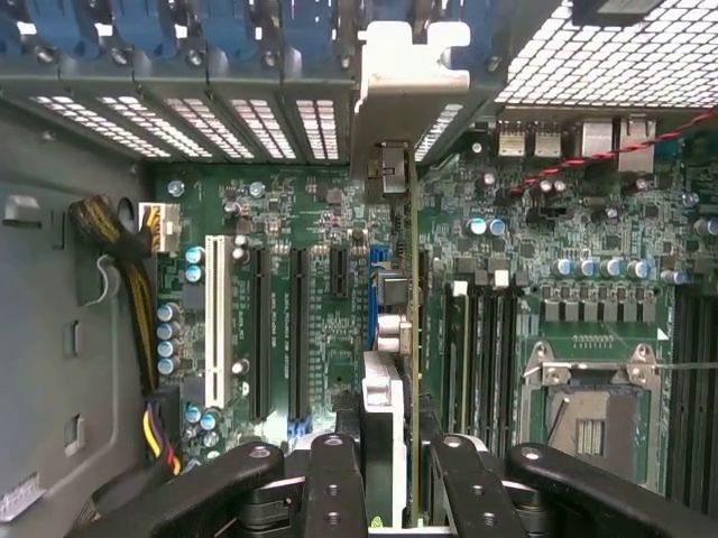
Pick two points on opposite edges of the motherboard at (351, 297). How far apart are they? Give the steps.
Physical span: about 28.0 cm
Endpoints: (159, 287), (673, 316)
Span in the image = sqrt((673 - 159)^2 + (316 - 287)^2) = 515 px
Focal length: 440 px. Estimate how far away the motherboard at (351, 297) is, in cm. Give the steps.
Depth = focal length * physical span / span in the image = 440 * 28.0 / 515 = 23.9 cm
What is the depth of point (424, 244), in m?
0.236
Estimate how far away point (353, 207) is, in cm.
23.5
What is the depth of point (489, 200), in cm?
23.6
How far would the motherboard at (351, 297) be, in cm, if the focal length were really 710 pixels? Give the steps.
Depth = focal length * physical span / span in the image = 710 * 28.0 / 515 = 38.6 cm
